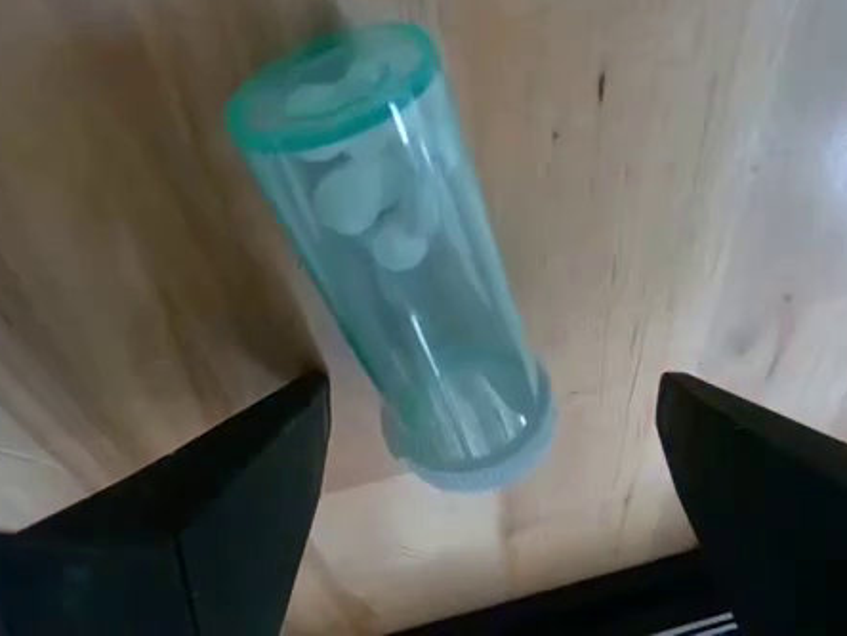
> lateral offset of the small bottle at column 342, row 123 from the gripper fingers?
2.0 centimetres left
